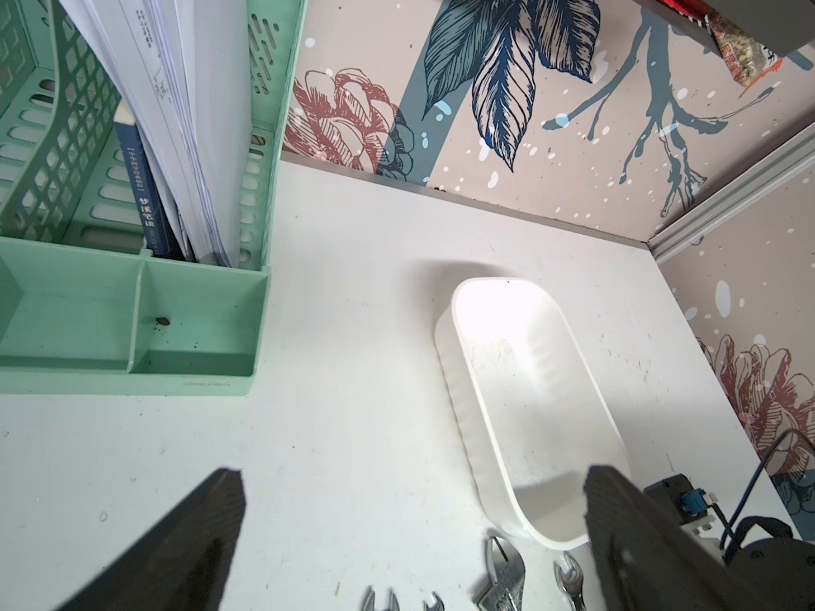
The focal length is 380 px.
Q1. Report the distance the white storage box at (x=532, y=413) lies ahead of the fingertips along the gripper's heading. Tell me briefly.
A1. 26.1 cm in the pointing direction.

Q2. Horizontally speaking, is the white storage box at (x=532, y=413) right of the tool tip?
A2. Yes

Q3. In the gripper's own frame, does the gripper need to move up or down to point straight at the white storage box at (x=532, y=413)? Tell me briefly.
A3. Move down.

